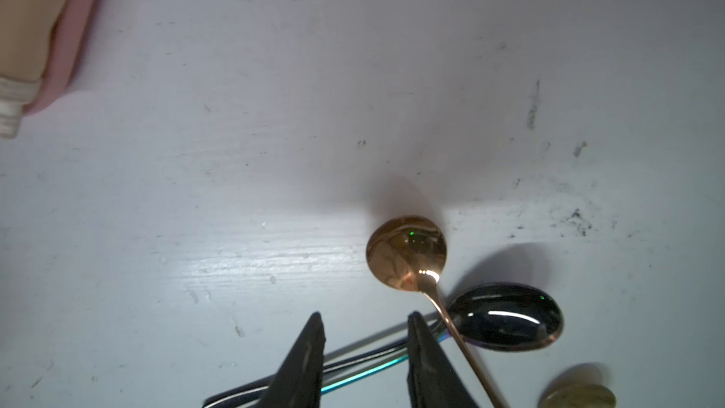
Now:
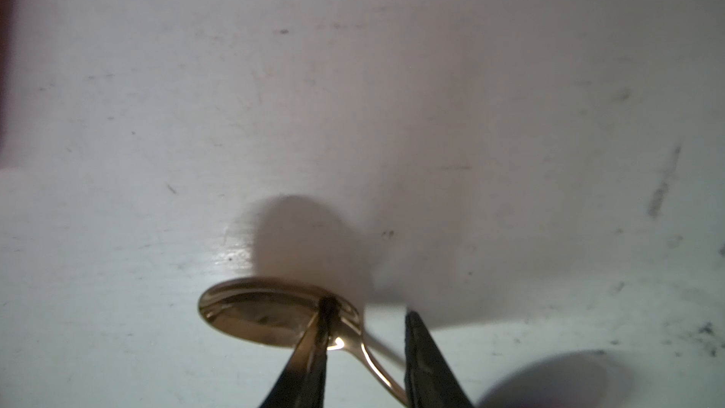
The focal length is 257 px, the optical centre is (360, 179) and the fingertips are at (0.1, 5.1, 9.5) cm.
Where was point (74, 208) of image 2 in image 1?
[129, 123]
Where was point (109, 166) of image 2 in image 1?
[162, 89]
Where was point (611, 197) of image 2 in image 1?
[504, 115]
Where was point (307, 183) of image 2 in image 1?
[306, 104]
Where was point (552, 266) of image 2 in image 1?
[473, 167]
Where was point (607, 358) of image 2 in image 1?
[518, 241]
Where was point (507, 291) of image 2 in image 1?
[446, 187]
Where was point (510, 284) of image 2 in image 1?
[447, 181]
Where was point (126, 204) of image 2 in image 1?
[171, 120]
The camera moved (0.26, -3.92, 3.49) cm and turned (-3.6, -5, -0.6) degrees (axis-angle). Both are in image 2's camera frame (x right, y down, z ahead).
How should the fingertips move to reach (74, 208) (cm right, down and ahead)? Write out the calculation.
Same point in image 1: (129, 123)
Lens distortion: small
Without the rotation = (129, 123) rotated by (3.6, 5, 0.6) degrees = (164, 108)
Parallax in y = 108 - 208 = -100 px
Pixels from centre = 108 - 179 = -71 px
Depth = (focal length × move down - pixels from centre × move ahead) / parallax = (257 × (-3.92) - (-71) × 3.49) / (-100) = (-1007.44 - (-247.79)) / (-100) = -759.65 / (-100) = 7.6 cm
Right of the camera = (x - centre x) × depth / focal length = (74 - 360) × 7.6 / 257 = -8.5 cm
Down from the camera = (y - centre y) × depth / focal length = (208 - 179) × 7.6 / 257 = 0.9 cm
Offset = (right, down, depth) - fingertips = (-8.5, 0.9, 7.6) - (0.1, 5.1, 9.5) = (-8.6, -4.2, -1.9) cm
Would the fingertips close on that exact spot? no
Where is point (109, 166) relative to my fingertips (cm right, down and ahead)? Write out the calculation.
Same point in image 1: (162, 89)
Lens distortion: small
Without the rotation = (162, 89) rotated by (3.6, 5, 0.6) degrees = (192, 75)
Parallax in y = 75 - 166 = -91 px
Pixels from centre = 75 - 179 = -104 px
Depth = (focal length × move down - pixels from centre × move ahead) / parallax = (257 × (-3.92) - (-104) × 3.49) / (-91) = (-1007.44 - (-362.96)) / (-91) = -644.48 / (-91) = 7.1 cm
Right of the camera = (x - centre x) × depth / focal length = (109 - 360) × 7.1 / 257 = -6.9 cm
Down from the camera = (y - centre y) × depth / focal length = (166 - 179) × 7.1 / 257 = -0.4 cm
Offset = (right, down, depth) - fingertips = (-6.9, -0.4, 7.1) - (0.1, 5.1, 9.5) = (-7.0, -5.5, -2.4) cm
Would the fingertips close on that exact spot? no
